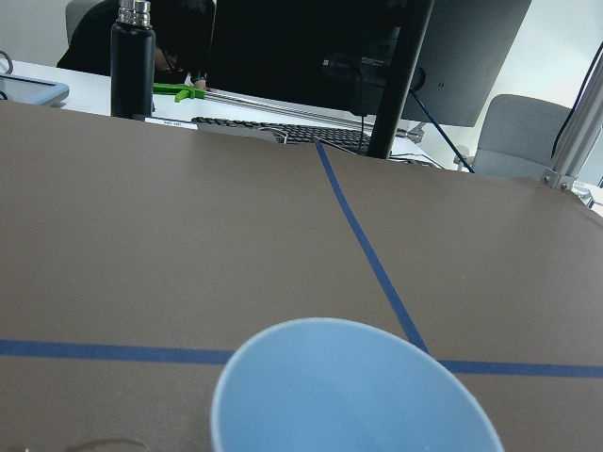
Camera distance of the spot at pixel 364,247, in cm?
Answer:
37.8 cm
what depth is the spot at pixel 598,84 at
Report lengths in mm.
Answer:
593 mm
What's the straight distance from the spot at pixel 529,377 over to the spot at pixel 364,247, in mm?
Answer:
158 mm
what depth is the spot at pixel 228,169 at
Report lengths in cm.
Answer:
47.4 cm
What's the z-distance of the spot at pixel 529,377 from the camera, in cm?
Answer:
27.1 cm
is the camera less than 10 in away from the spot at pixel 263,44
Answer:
no
